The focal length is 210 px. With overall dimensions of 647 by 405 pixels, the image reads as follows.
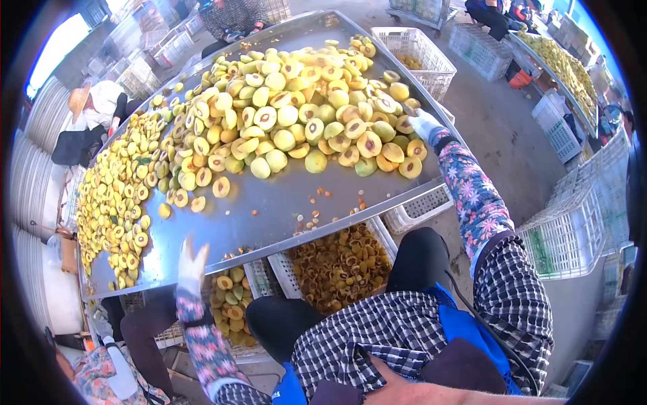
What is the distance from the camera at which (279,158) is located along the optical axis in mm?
532

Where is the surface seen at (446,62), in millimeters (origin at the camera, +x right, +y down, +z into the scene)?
(617, -679, 778)

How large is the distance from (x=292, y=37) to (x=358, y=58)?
450 millimetres

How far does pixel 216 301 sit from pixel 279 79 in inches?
32.93

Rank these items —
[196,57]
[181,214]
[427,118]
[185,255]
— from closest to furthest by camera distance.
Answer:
[185,255], [427,118], [181,214], [196,57]

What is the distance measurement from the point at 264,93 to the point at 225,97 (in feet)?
0.415

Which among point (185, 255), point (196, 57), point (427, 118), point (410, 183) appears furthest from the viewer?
point (196, 57)

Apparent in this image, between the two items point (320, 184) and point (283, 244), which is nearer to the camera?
point (283, 244)

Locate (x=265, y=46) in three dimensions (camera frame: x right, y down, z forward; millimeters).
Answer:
(-297, -715, 782)

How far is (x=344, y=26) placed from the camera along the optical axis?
751mm

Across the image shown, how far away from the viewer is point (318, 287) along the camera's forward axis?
65.0 centimetres

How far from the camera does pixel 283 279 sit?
1.927 feet

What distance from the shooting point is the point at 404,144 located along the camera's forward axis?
0.514m

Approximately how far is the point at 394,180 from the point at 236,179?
1.466 ft

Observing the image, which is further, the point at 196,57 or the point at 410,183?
the point at 196,57

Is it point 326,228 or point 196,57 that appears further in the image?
point 196,57

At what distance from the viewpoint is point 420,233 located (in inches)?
18.81

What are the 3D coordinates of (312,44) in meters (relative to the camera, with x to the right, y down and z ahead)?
(-0.062, -0.663, 0.742)

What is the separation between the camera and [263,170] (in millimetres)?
520

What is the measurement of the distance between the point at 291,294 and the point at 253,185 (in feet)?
1.128

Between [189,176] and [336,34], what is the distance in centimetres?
85.5

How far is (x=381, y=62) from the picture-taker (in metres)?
0.678

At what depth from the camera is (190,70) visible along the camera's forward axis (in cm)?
83.9
